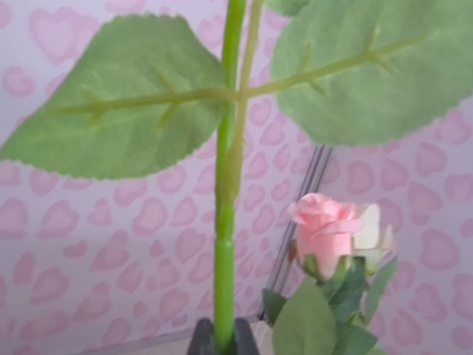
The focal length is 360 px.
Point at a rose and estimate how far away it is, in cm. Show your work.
Position in the image: (327, 221)
Edge pixels: (297, 255), (347, 204)
Size in pixels = sqrt((347 - 297)^2 + (255 - 204)^2) = 71 px
True size ≈ 5.1 cm
Depth = focal length * true size / size in pixels = 360 * 5.1 / 71 = 25.9 cm
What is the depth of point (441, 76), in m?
0.068
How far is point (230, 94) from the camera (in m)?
0.078
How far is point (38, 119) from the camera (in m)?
0.070
